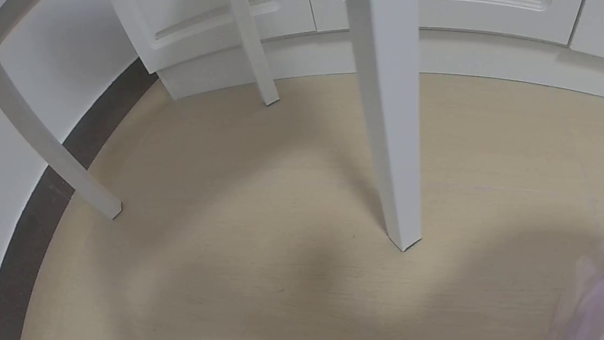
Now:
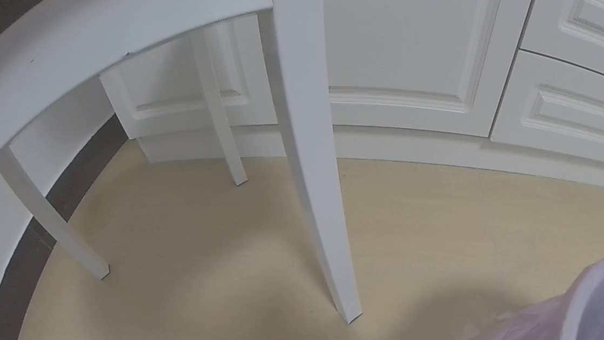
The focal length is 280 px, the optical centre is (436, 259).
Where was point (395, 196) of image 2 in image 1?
[457, 108]
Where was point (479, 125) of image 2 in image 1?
[558, 28]
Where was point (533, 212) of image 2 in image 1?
out of view
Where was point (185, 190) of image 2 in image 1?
[210, 117]
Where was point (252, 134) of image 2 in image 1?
[285, 49]
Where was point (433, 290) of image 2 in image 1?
[512, 213]
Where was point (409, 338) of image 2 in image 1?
[483, 272]
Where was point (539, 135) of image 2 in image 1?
out of view
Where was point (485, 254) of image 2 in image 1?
[573, 176]
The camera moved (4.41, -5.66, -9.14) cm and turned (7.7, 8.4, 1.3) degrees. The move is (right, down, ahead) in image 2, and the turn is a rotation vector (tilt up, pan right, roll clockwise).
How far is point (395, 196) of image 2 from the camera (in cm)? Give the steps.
Match in image 1: (457, 108)
Lens distortion: too large to triangulate
Depth by eye ≈ 50.9 cm
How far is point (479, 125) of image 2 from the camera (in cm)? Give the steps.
Match in image 1: (558, 28)
Lens distortion: too large to triangulate
Depth by eye ≈ 48.8 cm
